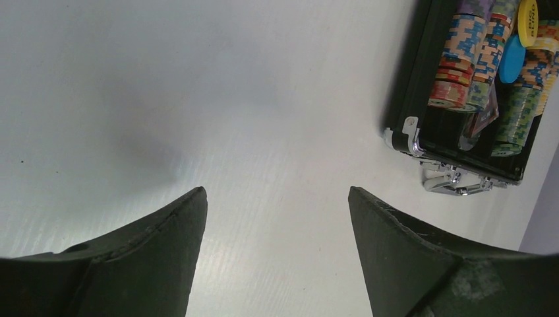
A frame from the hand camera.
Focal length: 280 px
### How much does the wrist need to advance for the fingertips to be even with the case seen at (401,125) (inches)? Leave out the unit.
3.2

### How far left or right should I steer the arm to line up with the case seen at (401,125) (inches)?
3.9 to the right

